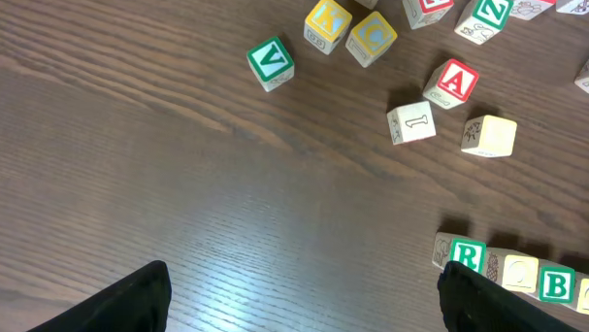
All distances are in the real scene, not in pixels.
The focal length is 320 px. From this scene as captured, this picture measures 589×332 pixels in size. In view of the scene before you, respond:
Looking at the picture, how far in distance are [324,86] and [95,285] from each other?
0.276 meters

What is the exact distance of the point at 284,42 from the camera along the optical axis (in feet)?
0.965

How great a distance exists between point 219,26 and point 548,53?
1.036ft

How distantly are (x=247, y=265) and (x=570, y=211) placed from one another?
310mm

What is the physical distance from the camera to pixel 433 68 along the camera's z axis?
295 millimetres

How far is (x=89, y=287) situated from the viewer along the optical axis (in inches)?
11.22

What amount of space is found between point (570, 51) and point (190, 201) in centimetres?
38.9

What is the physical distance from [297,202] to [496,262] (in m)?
0.185

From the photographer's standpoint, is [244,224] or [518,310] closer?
[518,310]

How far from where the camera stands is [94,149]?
0.948 feet

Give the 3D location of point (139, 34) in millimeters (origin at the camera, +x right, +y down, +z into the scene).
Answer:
(-143, -121, 293)

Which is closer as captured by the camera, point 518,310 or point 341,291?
point 518,310

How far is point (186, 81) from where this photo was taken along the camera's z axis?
29.2 centimetres

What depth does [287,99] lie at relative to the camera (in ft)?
0.960

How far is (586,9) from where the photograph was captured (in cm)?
28.8

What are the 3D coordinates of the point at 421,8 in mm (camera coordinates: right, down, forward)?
(109, -135, 267)

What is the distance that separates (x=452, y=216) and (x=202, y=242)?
23.3 centimetres

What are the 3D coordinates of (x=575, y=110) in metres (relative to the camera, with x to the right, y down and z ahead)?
(0.272, -0.054, 0.295)

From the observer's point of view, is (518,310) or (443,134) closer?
(518,310)

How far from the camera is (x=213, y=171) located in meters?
0.290

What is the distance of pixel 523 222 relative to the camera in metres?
0.292
